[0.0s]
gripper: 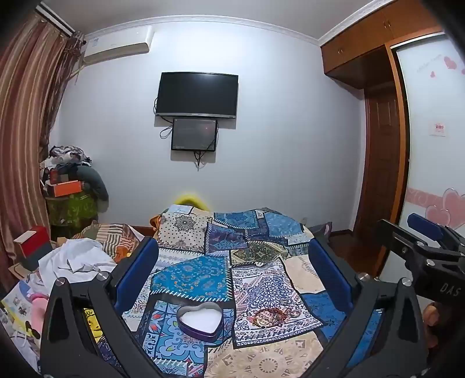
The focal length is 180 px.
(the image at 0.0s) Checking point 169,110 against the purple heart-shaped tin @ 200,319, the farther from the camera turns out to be point 169,110.
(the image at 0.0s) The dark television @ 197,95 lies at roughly 1.43 metres from the camera.
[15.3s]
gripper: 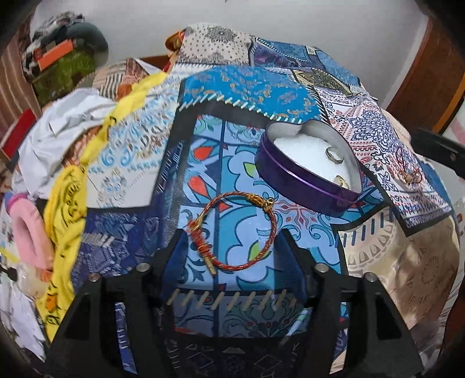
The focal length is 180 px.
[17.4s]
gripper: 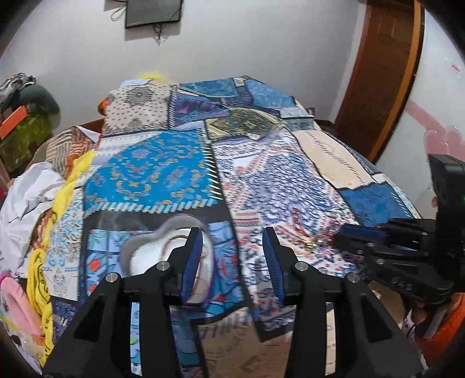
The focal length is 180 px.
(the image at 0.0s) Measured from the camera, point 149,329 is 0.26 metres away.
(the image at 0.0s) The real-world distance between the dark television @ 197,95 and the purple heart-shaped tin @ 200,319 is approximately 1.60 metres.
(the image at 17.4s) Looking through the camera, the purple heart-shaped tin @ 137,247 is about 0.16 metres away.
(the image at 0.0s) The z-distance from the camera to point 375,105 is 1.53 metres.
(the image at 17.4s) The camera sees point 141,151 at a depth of 0.29 metres.
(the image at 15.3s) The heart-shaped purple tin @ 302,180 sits 0.13 metres from the camera.
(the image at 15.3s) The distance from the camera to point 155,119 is 0.19 metres.
